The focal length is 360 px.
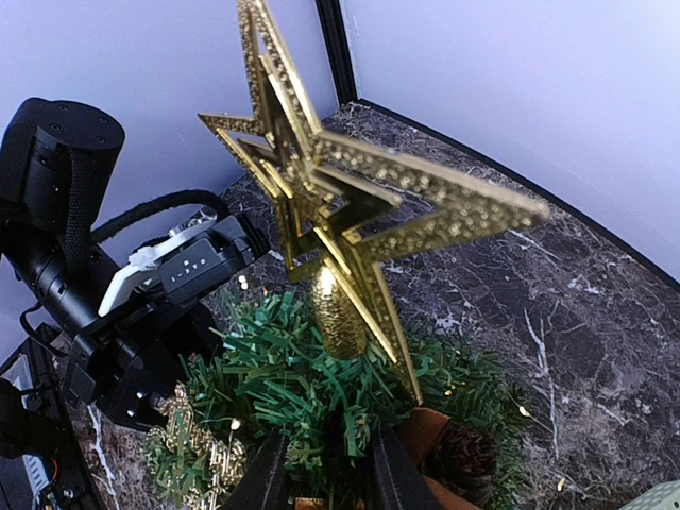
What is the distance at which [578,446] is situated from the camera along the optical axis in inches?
10.75

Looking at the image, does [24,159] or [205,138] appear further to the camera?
[205,138]

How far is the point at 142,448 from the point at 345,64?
698mm

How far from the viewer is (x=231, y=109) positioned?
1.807 ft

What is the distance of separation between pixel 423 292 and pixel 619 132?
0.32 m

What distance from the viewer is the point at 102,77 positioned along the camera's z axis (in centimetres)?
38.1

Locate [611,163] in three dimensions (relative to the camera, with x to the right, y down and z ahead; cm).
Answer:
(35.4, -11.7, 35.3)

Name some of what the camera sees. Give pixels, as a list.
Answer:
- gold star (366,175)

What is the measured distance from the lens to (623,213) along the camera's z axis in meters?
0.38

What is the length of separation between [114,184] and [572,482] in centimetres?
69.1

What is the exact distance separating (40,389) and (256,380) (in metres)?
0.54

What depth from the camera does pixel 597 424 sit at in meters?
0.28

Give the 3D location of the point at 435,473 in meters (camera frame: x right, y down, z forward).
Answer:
(0.030, 0.061, 0.088)

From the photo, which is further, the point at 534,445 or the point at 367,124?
the point at 367,124

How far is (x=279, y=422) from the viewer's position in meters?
0.09

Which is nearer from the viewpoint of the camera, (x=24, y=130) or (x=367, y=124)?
(x=24, y=130)

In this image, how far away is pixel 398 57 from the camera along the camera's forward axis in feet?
1.74

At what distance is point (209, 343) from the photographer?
8.34 inches
